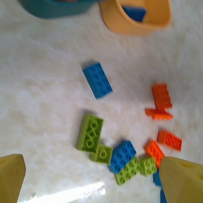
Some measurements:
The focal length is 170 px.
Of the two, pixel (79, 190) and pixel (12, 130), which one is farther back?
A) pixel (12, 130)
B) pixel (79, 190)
B
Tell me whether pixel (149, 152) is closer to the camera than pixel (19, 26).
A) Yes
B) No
B
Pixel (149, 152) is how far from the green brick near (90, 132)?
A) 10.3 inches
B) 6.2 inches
B
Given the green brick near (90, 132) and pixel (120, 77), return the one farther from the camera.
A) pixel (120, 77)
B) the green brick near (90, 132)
A
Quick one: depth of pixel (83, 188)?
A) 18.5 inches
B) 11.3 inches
B
